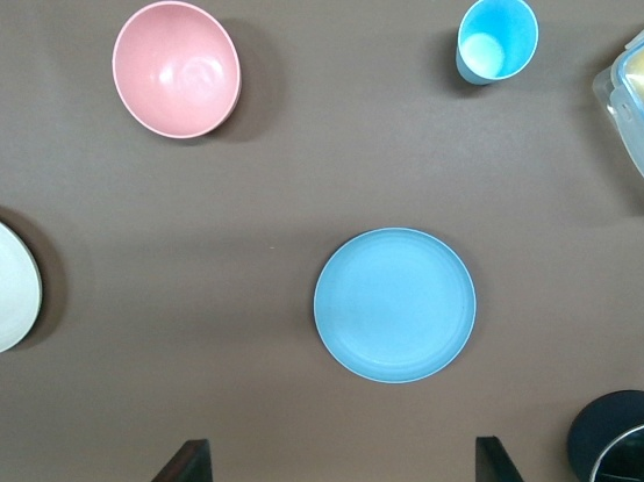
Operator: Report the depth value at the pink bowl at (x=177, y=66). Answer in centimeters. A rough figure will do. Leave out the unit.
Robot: 51
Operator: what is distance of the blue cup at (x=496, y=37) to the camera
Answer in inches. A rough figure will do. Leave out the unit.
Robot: 20
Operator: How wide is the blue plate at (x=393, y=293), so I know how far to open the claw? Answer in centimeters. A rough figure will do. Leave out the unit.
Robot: 20
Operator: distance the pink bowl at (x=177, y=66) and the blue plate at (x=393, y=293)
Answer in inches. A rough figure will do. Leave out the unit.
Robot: 14
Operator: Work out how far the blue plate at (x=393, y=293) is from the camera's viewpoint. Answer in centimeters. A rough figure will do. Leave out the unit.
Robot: 57
